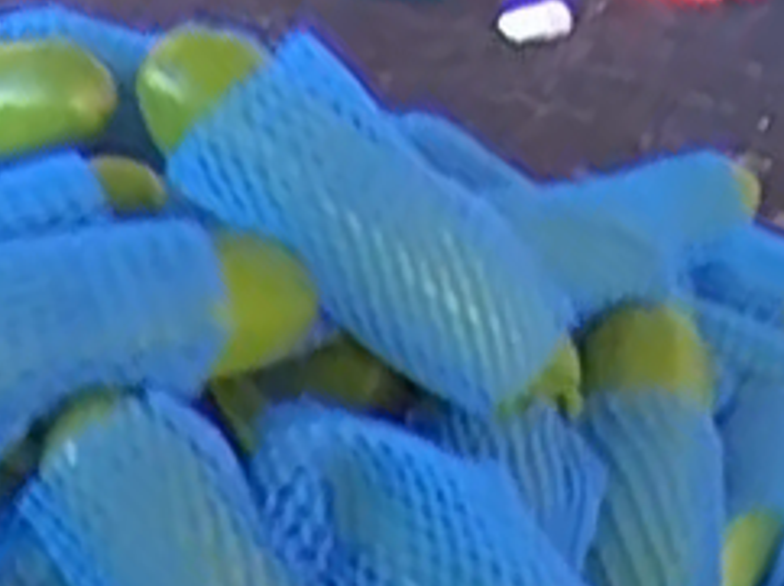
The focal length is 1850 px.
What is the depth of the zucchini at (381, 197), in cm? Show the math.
Edges: (149, 49), (577, 405)
True size ≈ 21.6 cm
Size in pixels = √((577 - 149)² + (405 - 49)²) = 557 px
Distance = focal length × true size / size in pixels = 1850 × 21.6 / 557 = 71.7 cm
